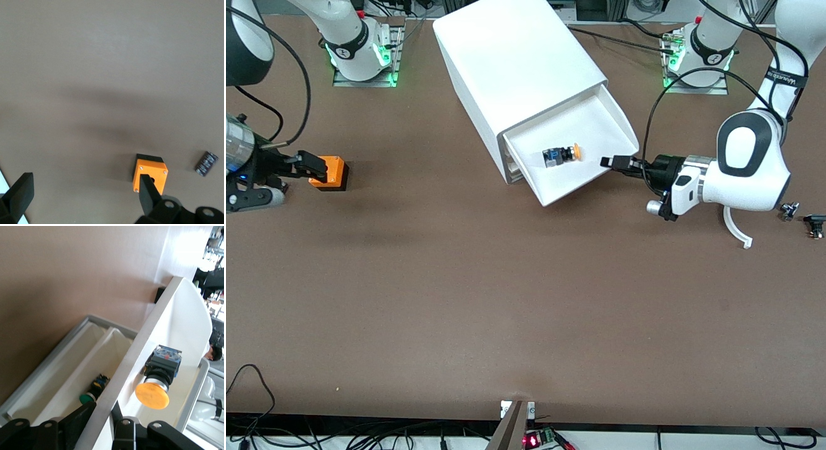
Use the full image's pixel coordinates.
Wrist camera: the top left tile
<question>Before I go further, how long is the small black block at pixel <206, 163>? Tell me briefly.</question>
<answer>Roughly 0.063 meters.</answer>
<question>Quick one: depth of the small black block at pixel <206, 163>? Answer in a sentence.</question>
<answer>The camera is 0.464 meters from the small black block at pixel <206, 163>.</answer>
